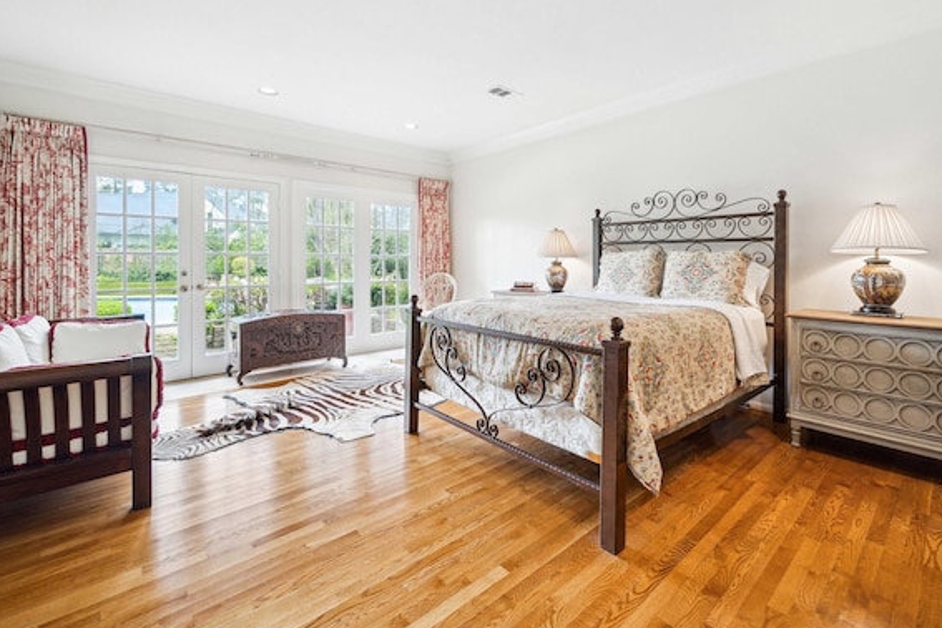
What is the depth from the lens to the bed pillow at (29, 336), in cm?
263.7
